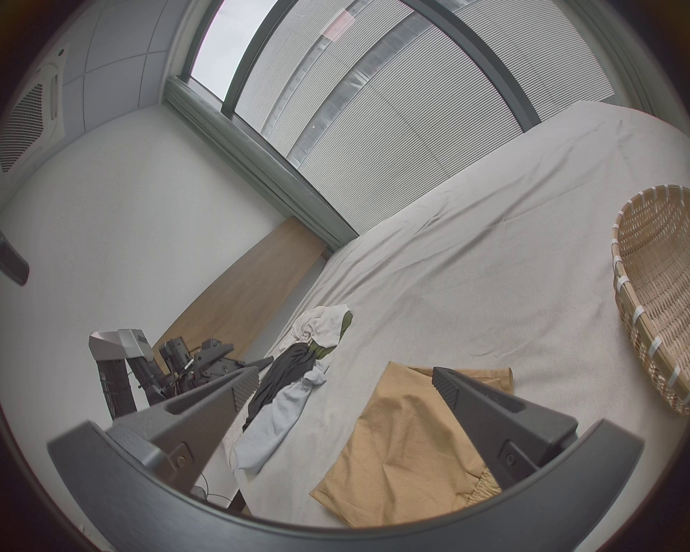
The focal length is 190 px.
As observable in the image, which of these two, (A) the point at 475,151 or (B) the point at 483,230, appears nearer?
(B) the point at 483,230

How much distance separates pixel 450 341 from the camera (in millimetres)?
269

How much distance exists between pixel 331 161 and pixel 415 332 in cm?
127.5

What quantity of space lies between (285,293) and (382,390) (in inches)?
39.84

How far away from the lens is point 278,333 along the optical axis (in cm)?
106.6

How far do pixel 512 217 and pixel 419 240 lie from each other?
302 mm

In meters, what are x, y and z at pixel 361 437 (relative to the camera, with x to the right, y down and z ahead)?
(0.026, 0.235, 0.219)

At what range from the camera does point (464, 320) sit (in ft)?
0.906

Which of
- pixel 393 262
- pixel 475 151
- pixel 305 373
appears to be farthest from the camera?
pixel 475 151

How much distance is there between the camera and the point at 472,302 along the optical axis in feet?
0.941

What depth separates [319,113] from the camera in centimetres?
98.3

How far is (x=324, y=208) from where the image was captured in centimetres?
134.0

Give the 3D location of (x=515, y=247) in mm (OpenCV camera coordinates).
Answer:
(328, -57, 276)

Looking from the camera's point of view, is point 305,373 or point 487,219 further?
point 305,373

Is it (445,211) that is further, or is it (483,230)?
(445,211)

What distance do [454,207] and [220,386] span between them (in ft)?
2.391

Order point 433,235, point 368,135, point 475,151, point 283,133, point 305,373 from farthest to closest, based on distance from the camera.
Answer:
point 283,133 → point 368,135 → point 475,151 → point 433,235 → point 305,373

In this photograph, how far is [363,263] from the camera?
0.844 m

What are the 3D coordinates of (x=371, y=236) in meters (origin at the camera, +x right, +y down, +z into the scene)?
(0.167, -0.244, 1.104)

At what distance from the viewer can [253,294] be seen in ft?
3.439

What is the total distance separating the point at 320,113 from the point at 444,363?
145.4cm

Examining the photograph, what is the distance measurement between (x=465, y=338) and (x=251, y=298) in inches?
42.34

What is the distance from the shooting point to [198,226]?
3.350ft
